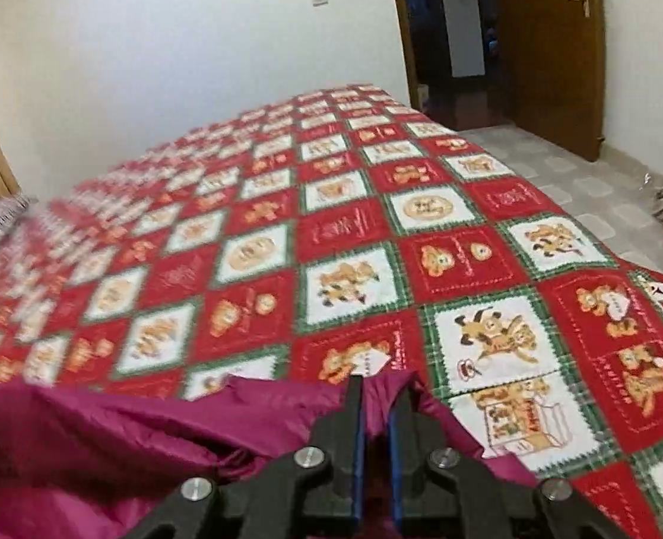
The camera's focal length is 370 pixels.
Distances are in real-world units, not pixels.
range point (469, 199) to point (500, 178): 69 mm
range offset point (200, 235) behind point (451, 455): 376 mm
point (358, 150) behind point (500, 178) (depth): 159 mm
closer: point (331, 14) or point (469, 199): point (469, 199)
